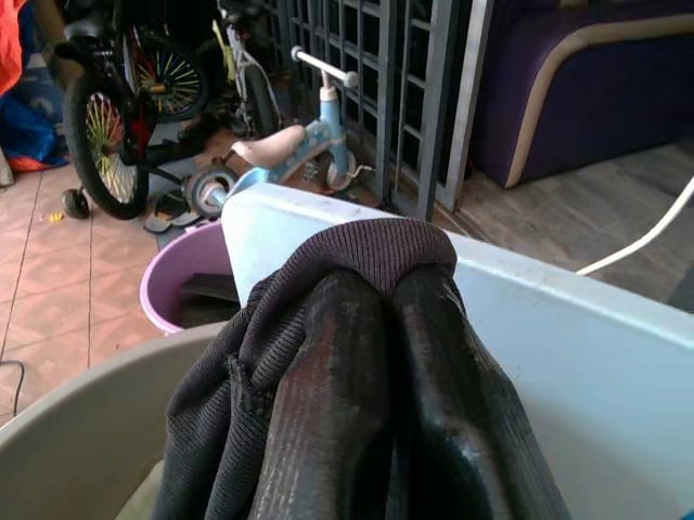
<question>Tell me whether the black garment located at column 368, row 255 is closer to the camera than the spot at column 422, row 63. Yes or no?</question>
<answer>Yes.</answer>
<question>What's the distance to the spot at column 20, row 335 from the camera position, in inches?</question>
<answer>Around 40.9 in.</answer>
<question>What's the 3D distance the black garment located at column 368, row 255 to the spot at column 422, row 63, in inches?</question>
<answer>Around 45.9 in.</answer>
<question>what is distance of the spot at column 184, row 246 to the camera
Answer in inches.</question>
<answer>Around 33.7 in.</answer>
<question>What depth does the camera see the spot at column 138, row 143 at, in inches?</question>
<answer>Around 53.1 in.</answer>
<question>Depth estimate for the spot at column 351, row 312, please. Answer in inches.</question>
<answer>Around 2.8 in.</answer>
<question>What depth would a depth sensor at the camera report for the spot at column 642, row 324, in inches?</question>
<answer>Around 9.1 in.</answer>
